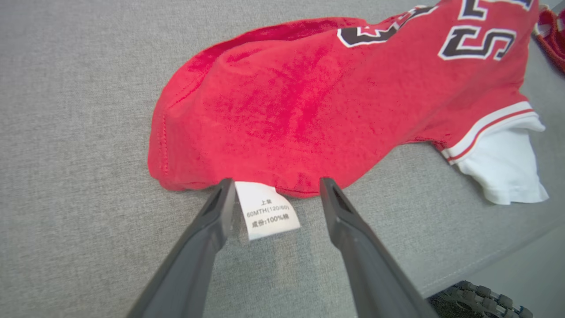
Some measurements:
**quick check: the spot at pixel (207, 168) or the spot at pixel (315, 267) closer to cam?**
spot at pixel (207, 168)

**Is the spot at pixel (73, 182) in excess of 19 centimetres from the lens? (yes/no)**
No

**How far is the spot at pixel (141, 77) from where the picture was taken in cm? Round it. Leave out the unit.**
16

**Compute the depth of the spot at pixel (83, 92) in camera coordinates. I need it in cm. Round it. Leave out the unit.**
15

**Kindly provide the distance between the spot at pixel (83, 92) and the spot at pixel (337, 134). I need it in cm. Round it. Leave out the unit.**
18

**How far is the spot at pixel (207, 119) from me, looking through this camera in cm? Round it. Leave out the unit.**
13

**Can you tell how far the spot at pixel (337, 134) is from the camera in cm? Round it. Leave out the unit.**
15

